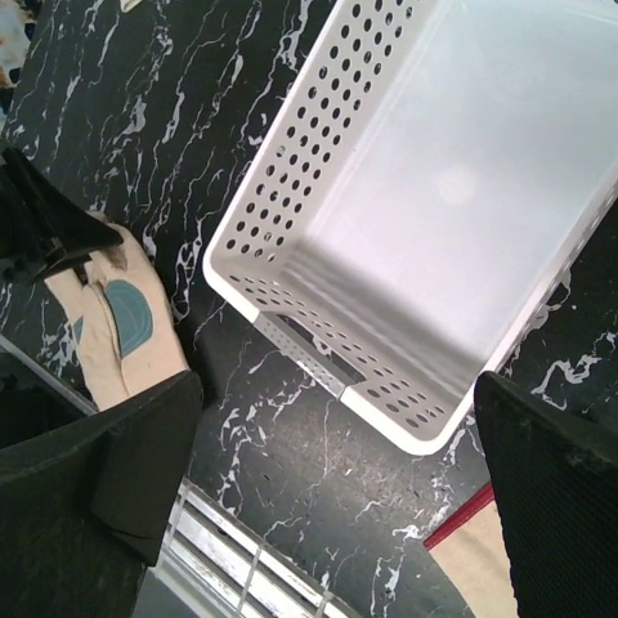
Looking at the gripper, you'd find the glove at (129, 350) off to the left in this shot.
The position of the glove at (129, 350), relative to the fabric at (466, 546) in the camera's left/right, up/down and forward/back directions, is 29 cm to the left, 12 cm up and 15 cm forward.
